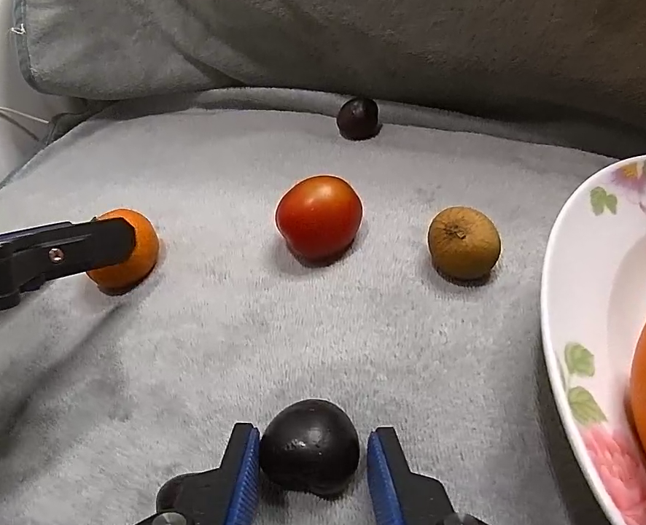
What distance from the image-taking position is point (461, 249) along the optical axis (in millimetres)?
147

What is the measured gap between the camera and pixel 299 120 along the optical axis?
26.4 centimetres

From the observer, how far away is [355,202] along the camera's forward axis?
172 mm

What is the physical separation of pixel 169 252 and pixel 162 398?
0.078 metres

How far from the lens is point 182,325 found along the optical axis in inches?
6.64

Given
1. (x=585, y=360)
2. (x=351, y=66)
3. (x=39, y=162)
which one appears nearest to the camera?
(x=585, y=360)

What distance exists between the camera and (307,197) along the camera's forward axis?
16.8 centimetres

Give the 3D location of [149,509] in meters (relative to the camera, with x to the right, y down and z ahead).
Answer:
(-0.054, 0.076, 0.117)

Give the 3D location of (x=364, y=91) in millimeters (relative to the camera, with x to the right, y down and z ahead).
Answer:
(25, -104, 258)

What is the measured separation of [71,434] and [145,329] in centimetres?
5.3

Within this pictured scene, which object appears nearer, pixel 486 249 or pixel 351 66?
pixel 486 249

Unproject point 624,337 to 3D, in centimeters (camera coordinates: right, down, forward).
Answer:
(9.4, 2.0, 11.5)

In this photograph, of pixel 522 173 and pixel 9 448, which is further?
pixel 522 173

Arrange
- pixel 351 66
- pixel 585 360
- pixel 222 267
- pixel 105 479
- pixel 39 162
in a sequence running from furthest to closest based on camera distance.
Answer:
1. pixel 39 162
2. pixel 351 66
3. pixel 222 267
4. pixel 105 479
5. pixel 585 360

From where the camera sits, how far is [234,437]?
10.7 cm

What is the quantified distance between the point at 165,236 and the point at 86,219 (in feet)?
0.234

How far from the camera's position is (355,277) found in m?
0.169

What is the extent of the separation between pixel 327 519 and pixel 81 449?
0.095 m

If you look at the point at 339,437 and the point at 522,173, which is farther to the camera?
the point at 522,173

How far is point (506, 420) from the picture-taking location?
0.387 ft

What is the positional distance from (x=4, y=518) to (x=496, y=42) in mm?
292

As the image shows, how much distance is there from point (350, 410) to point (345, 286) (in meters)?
0.050

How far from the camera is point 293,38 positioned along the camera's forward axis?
0.241 meters
